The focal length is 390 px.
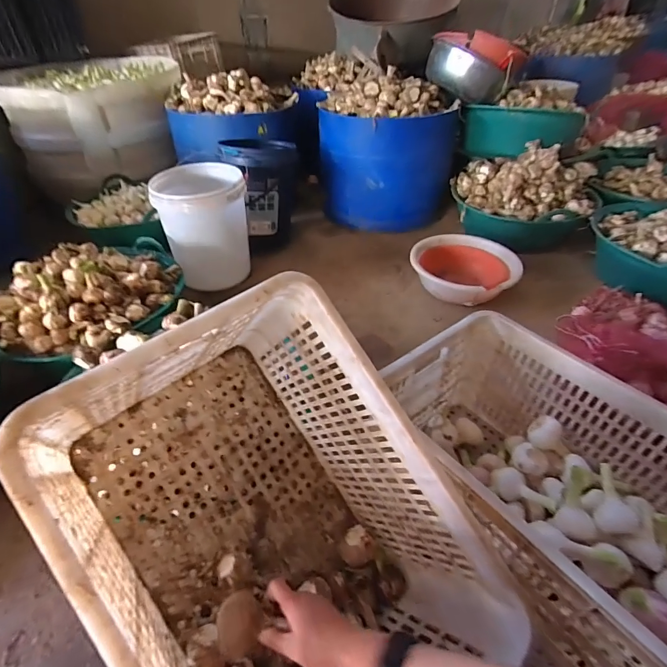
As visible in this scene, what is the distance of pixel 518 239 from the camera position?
58.74 inches

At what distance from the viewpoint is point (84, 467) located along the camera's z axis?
0.546m

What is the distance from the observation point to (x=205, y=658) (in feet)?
1.704

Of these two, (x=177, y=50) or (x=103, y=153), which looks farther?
(x=177, y=50)

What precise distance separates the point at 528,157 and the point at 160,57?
189.2 centimetres

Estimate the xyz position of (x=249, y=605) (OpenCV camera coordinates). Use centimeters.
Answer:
(-10.3, 32.2, 47.6)

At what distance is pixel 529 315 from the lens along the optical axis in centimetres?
157.7

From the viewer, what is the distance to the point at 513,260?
130.4 centimetres

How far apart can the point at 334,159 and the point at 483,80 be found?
60.4 centimetres

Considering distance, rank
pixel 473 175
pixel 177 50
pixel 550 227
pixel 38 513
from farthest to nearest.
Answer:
pixel 177 50 → pixel 473 175 → pixel 550 227 → pixel 38 513

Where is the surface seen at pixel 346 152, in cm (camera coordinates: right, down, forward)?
(4.8, -74.6, 159.6)

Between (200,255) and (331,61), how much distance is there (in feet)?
4.309

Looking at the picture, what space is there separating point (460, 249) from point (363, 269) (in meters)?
0.356

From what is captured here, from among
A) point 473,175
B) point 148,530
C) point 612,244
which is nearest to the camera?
point 148,530

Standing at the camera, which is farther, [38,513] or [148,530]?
[148,530]

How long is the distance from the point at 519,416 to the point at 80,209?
1.733 metres

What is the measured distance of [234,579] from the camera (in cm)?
56.4

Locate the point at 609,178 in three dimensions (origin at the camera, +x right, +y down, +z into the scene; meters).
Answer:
(1.147, -0.656, 1.715)

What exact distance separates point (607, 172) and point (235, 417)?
193.0 cm

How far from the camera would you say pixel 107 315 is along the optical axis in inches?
38.49

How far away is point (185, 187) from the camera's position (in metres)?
1.281

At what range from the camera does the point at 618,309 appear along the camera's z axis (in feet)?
3.740
